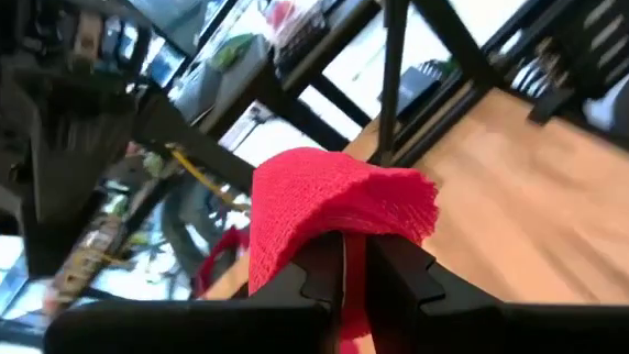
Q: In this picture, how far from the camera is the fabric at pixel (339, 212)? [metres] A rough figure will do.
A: ~0.09 metres
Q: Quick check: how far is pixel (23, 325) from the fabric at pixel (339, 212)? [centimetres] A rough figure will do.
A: ~507 centimetres
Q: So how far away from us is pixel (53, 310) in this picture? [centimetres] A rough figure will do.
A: ~217 centimetres
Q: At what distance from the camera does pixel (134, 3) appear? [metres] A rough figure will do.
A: ~0.75 metres
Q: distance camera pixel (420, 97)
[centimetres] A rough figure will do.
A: ~64 centimetres
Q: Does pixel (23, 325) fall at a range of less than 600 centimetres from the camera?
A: yes
